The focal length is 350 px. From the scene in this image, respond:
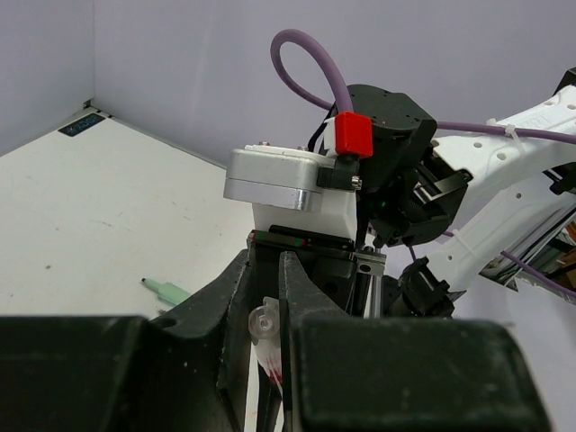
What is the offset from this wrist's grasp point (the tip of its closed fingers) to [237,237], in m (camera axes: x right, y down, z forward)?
(-0.076, 0.016, 0.504)

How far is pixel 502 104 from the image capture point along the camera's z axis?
25.00 inches

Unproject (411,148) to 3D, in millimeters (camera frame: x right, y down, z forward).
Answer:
(91, -50, 246)

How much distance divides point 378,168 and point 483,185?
0.140m

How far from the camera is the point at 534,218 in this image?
0.435m

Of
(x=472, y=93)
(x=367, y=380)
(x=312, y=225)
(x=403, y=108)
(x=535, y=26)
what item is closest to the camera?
(x=367, y=380)

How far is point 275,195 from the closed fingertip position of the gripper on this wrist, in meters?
0.028

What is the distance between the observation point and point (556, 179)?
0.401 meters

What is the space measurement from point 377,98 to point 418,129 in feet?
0.113

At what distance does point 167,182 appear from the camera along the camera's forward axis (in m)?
0.699

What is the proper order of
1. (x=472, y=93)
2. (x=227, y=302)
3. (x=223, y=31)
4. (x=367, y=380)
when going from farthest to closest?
(x=223, y=31), (x=472, y=93), (x=227, y=302), (x=367, y=380)

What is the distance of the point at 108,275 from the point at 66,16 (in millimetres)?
508

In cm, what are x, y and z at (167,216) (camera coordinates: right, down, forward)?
(-20.3, -0.5, 63.4)

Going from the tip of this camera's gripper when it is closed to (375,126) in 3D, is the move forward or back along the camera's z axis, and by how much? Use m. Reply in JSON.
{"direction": "forward", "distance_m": 0.060}

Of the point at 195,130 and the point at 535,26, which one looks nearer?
the point at 535,26

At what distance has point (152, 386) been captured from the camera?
42mm

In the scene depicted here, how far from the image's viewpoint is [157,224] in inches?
24.13

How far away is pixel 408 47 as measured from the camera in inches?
24.31

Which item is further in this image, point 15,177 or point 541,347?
point 541,347

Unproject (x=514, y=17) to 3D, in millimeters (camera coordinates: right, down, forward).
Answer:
(371, -321, 557)

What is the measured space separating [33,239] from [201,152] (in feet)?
1.394

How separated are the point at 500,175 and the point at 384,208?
4.76 inches

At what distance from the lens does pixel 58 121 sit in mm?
737

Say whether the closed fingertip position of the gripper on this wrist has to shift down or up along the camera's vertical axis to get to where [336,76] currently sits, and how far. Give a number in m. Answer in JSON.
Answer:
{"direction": "up", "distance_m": 0.087}

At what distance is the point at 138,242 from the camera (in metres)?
0.572

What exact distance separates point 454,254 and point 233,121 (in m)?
0.525

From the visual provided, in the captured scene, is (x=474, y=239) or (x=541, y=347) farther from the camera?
(x=541, y=347)
